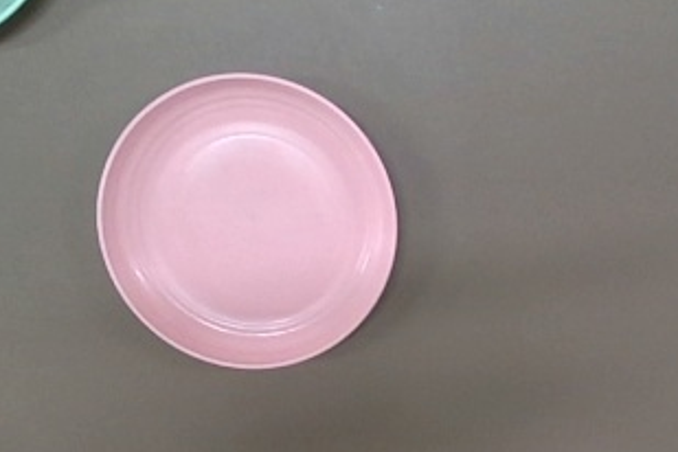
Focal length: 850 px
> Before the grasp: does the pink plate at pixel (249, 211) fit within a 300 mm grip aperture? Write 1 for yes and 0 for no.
1
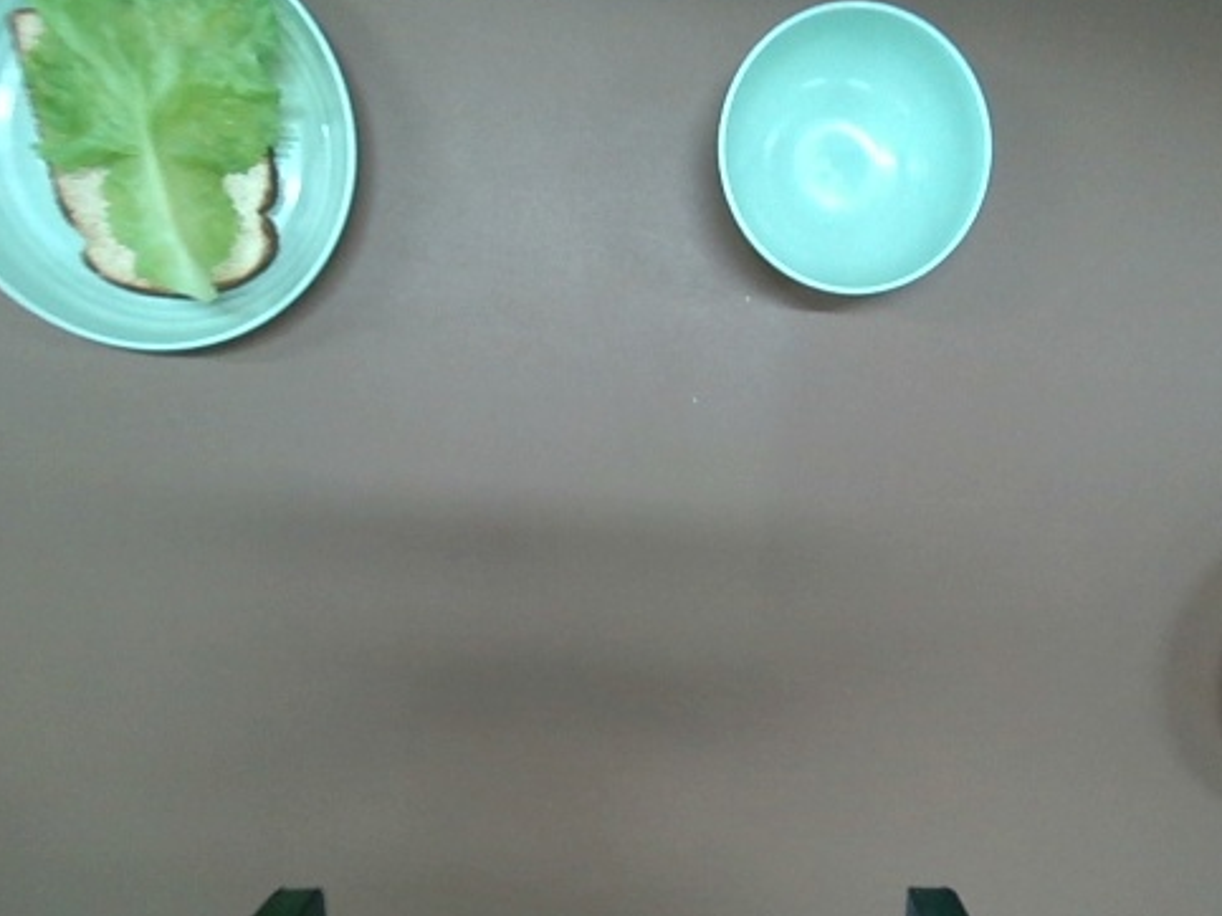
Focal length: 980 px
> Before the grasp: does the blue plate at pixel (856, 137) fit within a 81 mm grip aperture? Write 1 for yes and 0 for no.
0
